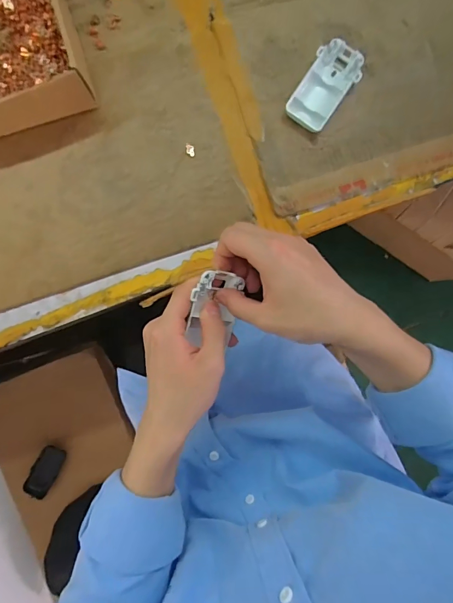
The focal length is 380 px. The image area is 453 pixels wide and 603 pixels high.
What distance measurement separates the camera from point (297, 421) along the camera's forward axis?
0.42m

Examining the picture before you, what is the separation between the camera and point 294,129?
1.358 ft

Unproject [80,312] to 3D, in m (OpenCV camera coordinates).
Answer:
(-0.164, 0.013, 0.428)

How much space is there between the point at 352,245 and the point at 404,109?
87.2cm

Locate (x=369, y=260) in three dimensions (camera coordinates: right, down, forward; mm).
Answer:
(466, -133, 1245)

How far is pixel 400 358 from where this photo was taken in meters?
0.30

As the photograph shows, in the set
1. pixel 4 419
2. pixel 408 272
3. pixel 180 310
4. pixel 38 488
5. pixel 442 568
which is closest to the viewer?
pixel 442 568

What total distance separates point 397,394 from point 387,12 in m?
0.40

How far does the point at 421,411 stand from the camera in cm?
32.8

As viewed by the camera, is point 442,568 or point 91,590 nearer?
point 442,568

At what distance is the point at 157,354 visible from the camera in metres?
0.31

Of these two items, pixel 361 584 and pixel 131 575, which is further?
pixel 131 575

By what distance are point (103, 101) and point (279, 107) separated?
190 millimetres

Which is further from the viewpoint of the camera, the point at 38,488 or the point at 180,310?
the point at 38,488

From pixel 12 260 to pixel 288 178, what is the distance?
1.013 ft

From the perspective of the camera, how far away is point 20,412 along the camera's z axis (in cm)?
106.3

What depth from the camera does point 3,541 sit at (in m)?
0.72

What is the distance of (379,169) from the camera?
416mm

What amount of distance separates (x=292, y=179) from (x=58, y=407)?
1.01 m

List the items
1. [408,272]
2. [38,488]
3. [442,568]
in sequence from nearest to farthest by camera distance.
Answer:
[442,568] < [38,488] < [408,272]

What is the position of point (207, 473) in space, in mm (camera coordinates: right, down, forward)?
(-22, 194, 429)

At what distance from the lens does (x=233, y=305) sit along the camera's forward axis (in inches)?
12.71

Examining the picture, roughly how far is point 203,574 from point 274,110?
18.22 inches
